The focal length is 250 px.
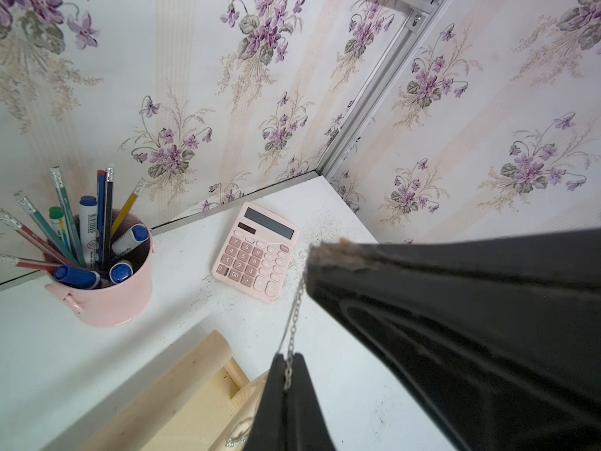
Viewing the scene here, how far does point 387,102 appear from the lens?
0.576 meters

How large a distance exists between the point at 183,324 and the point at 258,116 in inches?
12.69

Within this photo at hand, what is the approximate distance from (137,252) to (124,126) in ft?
0.446

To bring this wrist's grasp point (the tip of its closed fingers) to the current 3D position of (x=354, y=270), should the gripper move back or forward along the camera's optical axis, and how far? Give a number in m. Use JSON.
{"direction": "back", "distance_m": 0.026}

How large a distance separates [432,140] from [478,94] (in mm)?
102

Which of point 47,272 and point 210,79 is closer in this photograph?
point 47,272

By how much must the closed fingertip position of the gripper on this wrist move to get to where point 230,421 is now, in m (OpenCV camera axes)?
(-0.077, 0.161, 0.193)

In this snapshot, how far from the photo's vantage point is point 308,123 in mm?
535

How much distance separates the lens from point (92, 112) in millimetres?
246

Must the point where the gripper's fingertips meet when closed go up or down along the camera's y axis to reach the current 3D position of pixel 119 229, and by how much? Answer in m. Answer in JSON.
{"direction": "up", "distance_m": 0.046}

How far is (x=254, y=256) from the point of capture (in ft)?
1.436

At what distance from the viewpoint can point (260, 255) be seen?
442 millimetres

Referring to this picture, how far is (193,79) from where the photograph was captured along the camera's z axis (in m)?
0.296

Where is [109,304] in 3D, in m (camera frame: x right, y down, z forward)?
(-0.205, 0.079, 0.263)

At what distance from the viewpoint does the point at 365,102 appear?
58.2 cm

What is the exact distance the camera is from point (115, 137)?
280mm

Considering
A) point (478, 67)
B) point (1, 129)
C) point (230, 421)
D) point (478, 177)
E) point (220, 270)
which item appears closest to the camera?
point (1, 129)

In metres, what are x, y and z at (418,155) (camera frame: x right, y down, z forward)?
(0.261, -0.145, 0.572)

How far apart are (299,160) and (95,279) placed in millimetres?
473

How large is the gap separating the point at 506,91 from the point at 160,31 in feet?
1.747

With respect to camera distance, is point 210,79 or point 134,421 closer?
point 134,421

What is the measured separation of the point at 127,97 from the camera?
25.9cm

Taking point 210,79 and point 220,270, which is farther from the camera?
point 220,270

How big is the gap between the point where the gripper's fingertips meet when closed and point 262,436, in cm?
3.6

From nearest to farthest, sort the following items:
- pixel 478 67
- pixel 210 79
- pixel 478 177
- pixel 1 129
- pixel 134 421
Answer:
1. pixel 134 421
2. pixel 1 129
3. pixel 210 79
4. pixel 478 67
5. pixel 478 177

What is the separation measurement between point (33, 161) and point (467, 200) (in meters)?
0.682

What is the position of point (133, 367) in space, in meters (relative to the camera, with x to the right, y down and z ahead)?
(-0.206, 0.164, 0.304)
